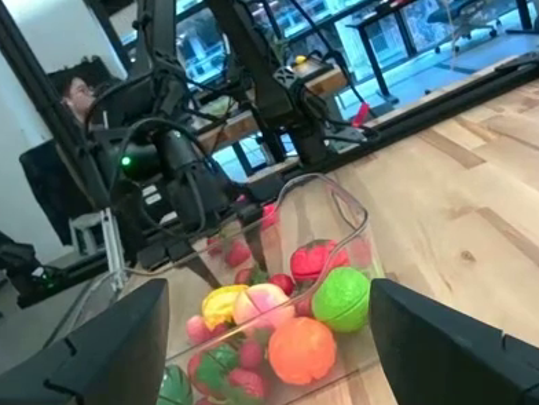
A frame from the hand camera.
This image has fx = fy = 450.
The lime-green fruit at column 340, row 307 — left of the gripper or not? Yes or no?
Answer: No.
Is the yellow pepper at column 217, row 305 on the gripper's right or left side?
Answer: Left.
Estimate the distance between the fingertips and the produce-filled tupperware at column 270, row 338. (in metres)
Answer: 0.207 m.
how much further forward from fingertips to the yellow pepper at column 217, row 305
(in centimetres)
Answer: 22.8 cm.
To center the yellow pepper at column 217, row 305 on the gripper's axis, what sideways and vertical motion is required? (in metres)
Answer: Left: 0.028 m, then down: 0.140 m.
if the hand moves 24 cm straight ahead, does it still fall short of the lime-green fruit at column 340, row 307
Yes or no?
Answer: No.
